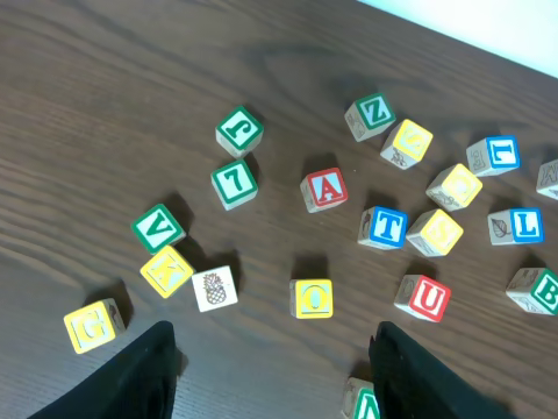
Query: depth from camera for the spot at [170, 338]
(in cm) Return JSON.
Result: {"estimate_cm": 9.1}
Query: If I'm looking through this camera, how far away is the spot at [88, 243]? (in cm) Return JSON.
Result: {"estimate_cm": 31.4}
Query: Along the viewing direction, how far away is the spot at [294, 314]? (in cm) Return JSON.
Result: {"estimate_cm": 30.6}
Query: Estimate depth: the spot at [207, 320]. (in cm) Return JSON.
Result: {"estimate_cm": 31.7}
